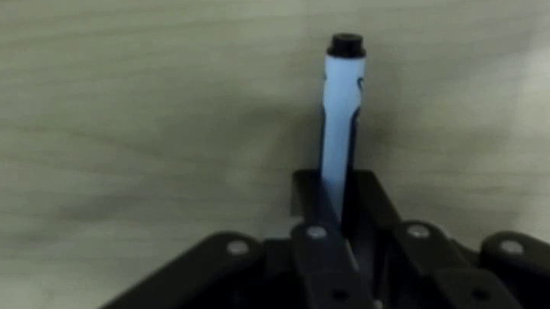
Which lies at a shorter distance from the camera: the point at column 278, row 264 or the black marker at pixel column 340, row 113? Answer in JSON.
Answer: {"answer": "point at column 278, row 264"}
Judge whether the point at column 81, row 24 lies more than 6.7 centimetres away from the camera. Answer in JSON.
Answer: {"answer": true}
